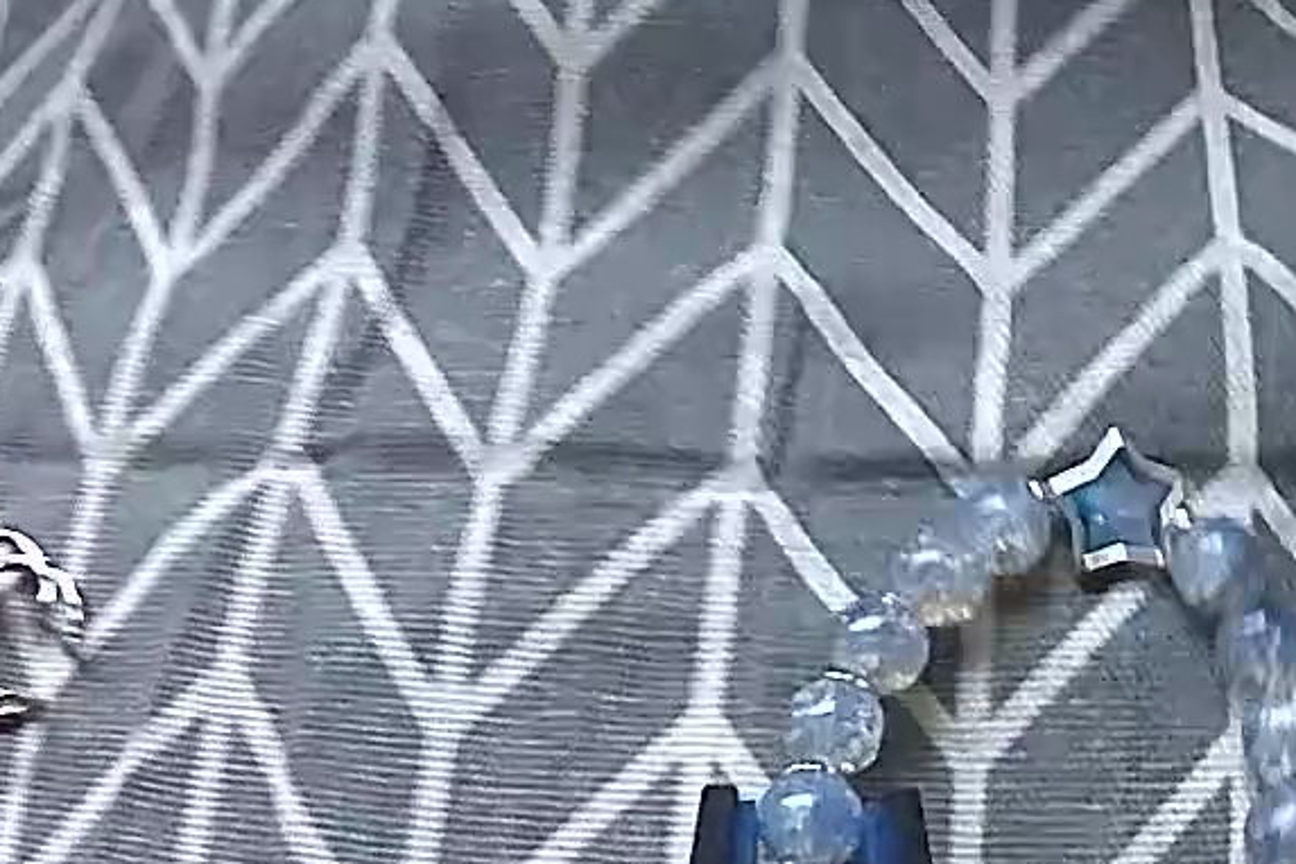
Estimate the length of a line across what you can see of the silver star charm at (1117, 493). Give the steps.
Physical span ≈ 1.5 cm
Endpoints: (1098, 442), (1148, 573)
Span in the image = √((1148 − 1098)² + (573 − 442)²) = 140 px
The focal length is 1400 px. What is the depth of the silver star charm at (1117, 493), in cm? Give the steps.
Depth = focal length × physical span / span in the image = 1400 × 1.5 / 140 = 15.0 cm
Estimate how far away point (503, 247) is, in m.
0.170
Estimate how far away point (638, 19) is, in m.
0.178
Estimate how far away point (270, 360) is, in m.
0.166
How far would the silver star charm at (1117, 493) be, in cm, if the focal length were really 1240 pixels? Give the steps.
Depth = focal length × physical span / span in the image = 1240 × 1.5 / 140 = 13.3 cm
